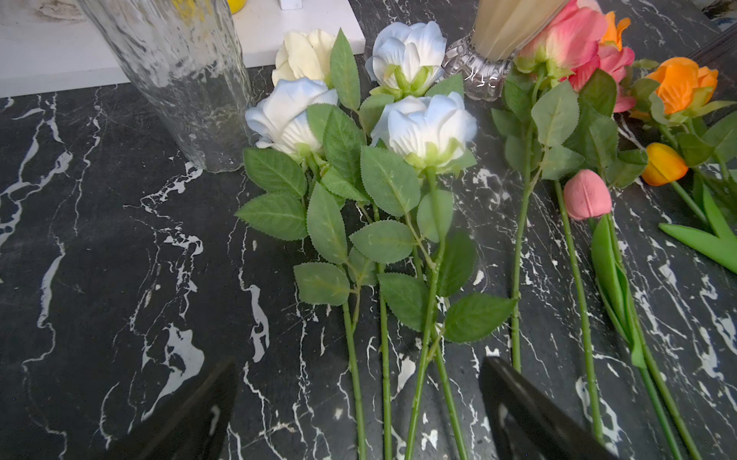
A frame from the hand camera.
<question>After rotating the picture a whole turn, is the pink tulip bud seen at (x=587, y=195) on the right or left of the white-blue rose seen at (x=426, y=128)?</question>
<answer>right</answer>
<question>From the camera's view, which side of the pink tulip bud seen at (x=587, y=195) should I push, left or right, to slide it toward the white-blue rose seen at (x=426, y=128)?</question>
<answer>right</answer>
